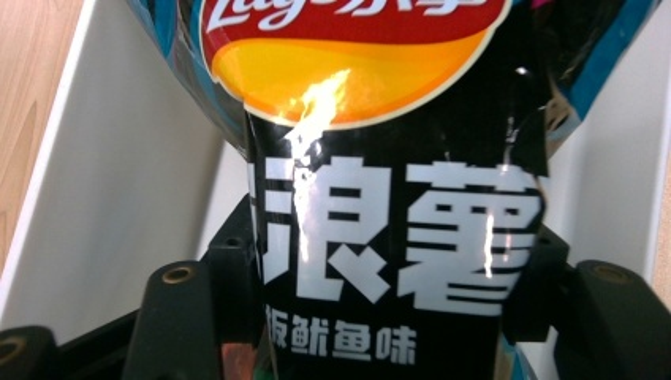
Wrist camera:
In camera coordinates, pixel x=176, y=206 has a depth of 165 mm.
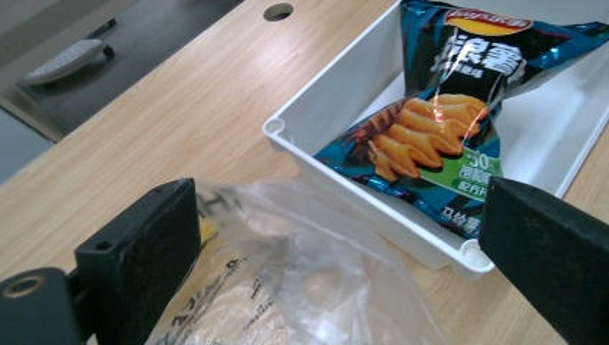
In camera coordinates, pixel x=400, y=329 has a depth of 237 mm.
